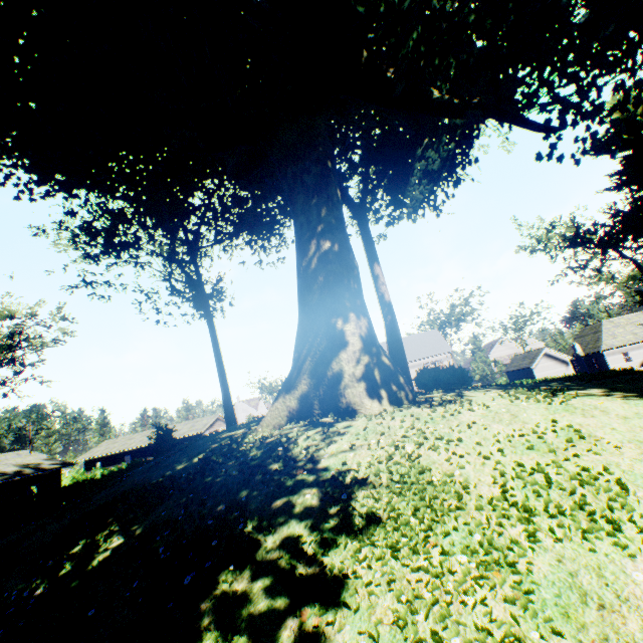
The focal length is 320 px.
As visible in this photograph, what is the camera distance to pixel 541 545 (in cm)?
328

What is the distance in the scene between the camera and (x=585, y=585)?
9.17ft

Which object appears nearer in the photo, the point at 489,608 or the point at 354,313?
the point at 489,608

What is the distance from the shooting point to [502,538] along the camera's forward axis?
11.4ft

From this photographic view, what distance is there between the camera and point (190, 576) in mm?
4551

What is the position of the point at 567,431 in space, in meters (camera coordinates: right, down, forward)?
(4.16, 1.86, 5.45)

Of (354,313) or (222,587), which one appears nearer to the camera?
(222,587)

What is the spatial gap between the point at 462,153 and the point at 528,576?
51.4ft

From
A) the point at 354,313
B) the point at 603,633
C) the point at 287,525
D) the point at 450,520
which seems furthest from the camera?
the point at 354,313

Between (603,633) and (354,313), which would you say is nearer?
(603,633)

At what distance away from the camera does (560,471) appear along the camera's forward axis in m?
4.39

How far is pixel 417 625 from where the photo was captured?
2.90m

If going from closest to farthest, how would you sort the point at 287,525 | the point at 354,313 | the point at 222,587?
1. the point at 222,587
2. the point at 287,525
3. the point at 354,313

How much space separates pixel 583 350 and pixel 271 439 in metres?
61.2

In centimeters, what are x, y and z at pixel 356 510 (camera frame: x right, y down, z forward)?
(50, 271, 459)

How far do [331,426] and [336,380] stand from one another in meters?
1.25

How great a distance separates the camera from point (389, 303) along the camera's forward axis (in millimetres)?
14500

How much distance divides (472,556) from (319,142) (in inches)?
435

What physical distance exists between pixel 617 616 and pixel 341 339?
22.1 ft

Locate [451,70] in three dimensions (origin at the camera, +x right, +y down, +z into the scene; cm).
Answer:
(492, -948, 1216)

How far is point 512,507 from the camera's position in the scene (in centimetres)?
385

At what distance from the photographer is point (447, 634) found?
2.67 m

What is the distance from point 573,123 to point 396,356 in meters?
11.0
